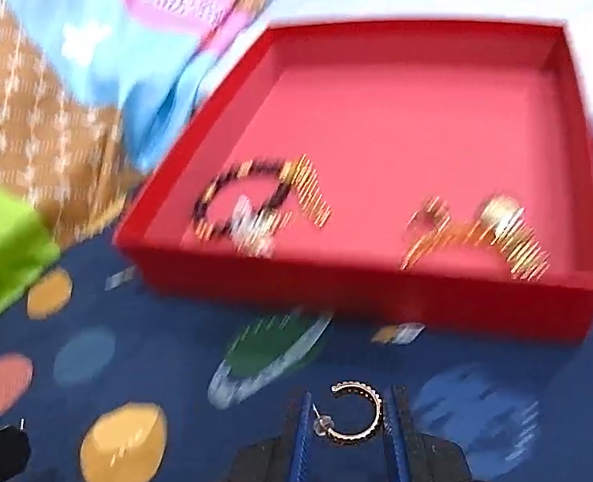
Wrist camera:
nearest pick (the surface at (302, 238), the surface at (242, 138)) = surface at (302, 238)
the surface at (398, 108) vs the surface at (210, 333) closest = surface at (210, 333)
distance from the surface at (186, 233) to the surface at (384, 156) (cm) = 13.5
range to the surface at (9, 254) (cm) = 31.7
